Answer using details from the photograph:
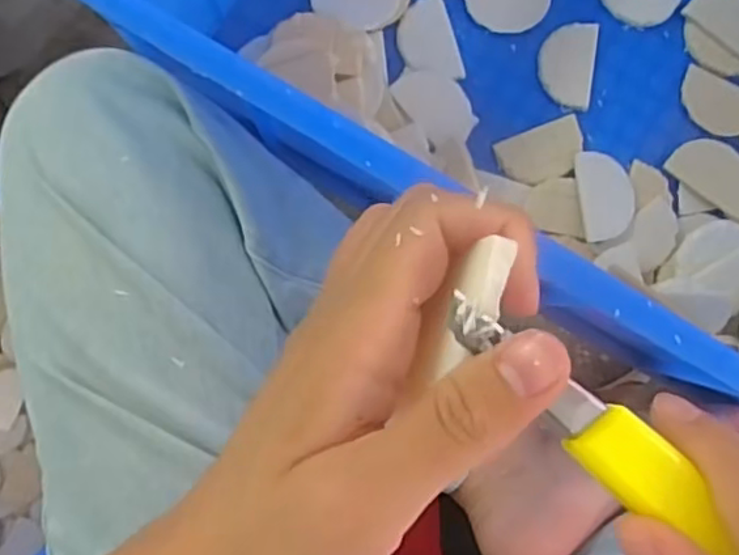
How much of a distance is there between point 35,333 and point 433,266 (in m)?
0.31

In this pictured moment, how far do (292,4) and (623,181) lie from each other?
292mm

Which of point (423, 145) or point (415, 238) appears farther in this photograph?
point (423, 145)

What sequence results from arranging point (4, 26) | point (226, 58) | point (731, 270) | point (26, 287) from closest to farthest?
point (226, 58) → point (26, 287) → point (731, 270) → point (4, 26)

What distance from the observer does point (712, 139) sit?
1.857 ft

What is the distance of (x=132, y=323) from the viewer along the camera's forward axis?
1.328 feet

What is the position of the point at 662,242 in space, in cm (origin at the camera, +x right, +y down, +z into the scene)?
(22.3, -2.6, 56.6)

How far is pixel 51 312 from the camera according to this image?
16.38 inches

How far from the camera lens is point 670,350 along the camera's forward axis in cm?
35.8

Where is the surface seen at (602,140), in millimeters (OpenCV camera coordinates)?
(179, -105, 572)

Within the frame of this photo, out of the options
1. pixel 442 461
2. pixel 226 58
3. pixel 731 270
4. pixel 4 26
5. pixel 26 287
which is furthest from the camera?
pixel 4 26

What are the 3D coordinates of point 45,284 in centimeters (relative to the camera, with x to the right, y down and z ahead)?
(-17.1, 0.3, 41.8)

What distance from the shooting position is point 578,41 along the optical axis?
0.57 meters

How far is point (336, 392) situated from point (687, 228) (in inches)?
18.52

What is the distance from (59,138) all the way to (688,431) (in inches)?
14.19

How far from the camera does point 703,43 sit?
572 millimetres

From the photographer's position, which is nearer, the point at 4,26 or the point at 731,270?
the point at 731,270

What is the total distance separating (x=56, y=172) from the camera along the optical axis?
41.8 centimetres

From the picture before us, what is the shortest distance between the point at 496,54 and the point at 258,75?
0.910ft

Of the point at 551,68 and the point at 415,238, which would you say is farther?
the point at 551,68

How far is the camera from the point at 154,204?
1.359ft

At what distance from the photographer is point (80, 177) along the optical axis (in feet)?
1.36

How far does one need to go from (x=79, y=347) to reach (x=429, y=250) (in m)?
0.29
